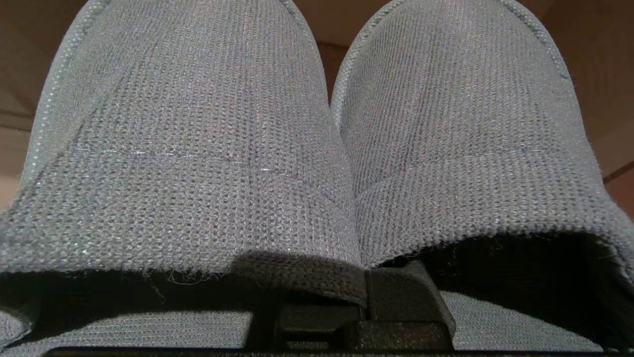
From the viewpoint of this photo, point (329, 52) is 93.9 centimetres away.
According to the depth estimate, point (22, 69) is 63.9 centimetres from the camera.
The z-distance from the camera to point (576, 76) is 71.0 centimetres.
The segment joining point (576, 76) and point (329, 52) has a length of 61.2 centimetres.
